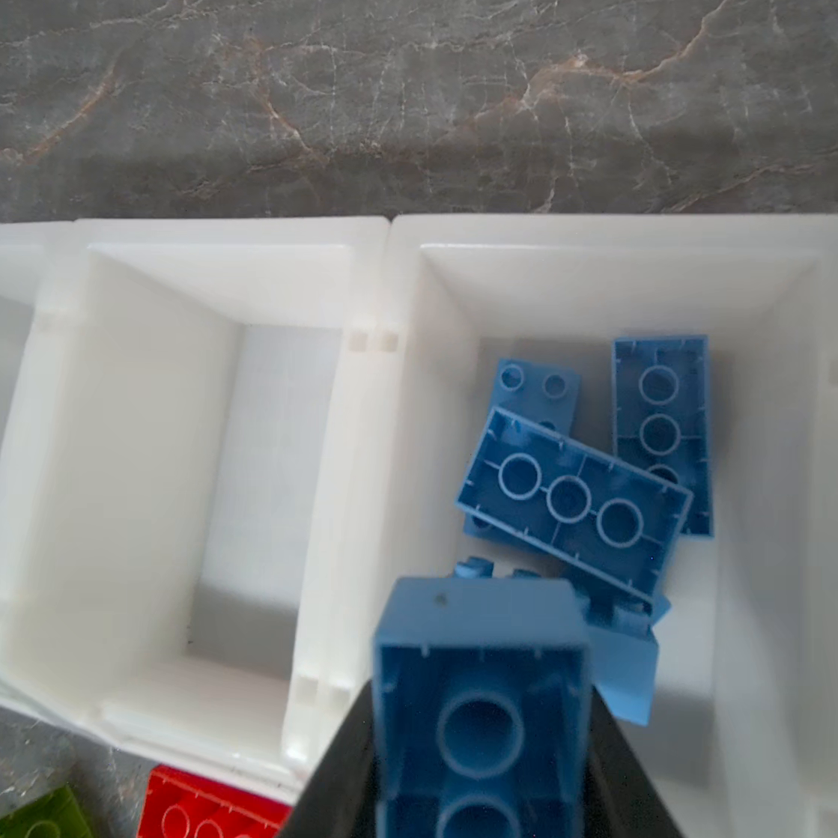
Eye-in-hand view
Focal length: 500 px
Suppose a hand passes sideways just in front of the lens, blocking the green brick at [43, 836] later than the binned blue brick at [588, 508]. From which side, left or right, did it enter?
right
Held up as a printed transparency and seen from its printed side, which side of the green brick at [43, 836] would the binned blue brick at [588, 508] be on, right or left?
right
